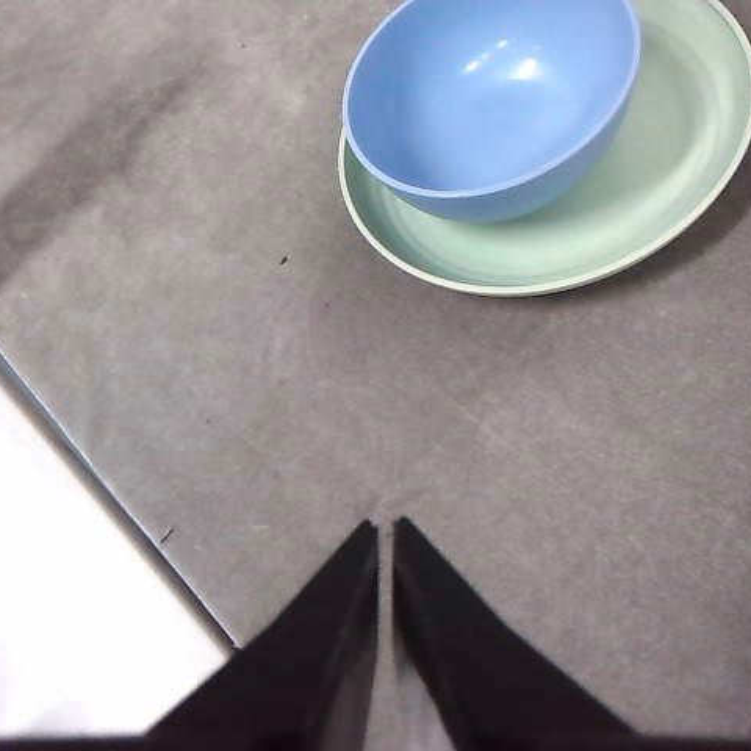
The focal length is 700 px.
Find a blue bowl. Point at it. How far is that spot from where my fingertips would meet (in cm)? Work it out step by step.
Where the fingertips would meet: at (387, 542), depth ≈ 12.3 cm
Blue bowl: at (482, 105), depth ≈ 37.8 cm
Forward = object depth − fingertip depth = 37.8 − 12.3 = 25.5 cm
Right of the fingertips ≈ 5.3 cm
Down from the fingertips ≈ -17.3 cm
Total distance = √(forward² + right² + down²) = √(25.5² + 5.3² + (-17.3)²) = 31.3 cm
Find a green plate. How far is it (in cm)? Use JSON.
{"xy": [687, 129], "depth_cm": 33.4}
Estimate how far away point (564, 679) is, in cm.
7.5
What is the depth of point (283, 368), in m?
0.363
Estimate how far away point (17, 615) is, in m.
0.354
